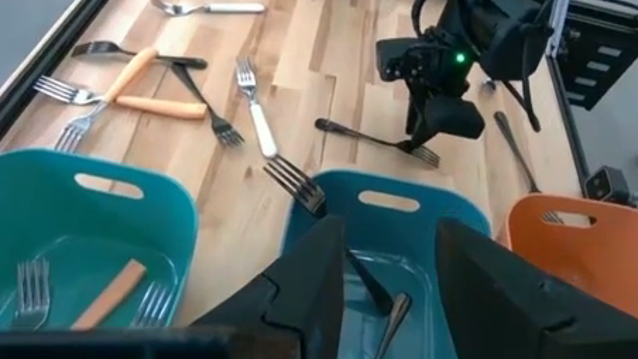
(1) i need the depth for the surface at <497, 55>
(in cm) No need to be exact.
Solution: 41 cm
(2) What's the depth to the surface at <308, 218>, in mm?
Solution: 418 mm
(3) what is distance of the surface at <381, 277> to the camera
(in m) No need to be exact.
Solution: 0.50 m
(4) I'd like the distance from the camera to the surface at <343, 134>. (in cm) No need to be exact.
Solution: 61 cm
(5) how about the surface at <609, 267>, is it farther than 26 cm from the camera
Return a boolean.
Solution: True
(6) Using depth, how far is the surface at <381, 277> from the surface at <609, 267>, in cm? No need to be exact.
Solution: 25 cm
